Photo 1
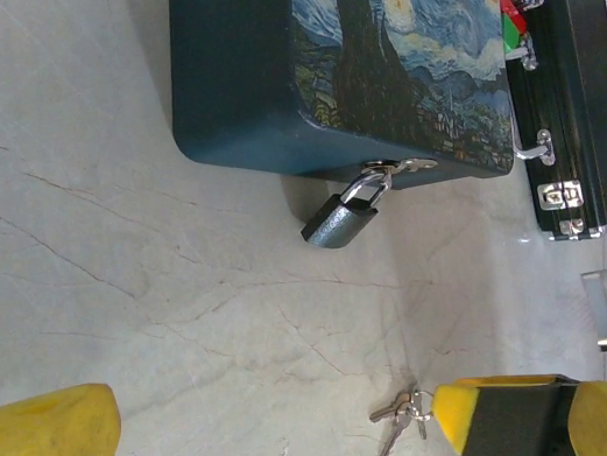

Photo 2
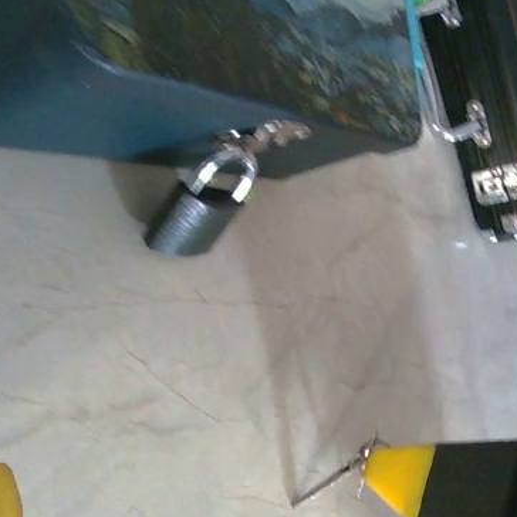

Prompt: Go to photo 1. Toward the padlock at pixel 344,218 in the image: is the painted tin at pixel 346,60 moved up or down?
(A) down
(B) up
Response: (A) down

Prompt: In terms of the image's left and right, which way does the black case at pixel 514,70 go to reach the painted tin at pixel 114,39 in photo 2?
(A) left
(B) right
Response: (A) left

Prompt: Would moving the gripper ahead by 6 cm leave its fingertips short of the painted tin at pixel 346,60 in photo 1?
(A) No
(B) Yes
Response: (B) Yes

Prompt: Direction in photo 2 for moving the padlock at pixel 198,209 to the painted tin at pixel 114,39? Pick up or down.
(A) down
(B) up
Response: (B) up

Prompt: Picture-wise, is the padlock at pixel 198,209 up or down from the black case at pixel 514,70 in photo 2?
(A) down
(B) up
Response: (A) down

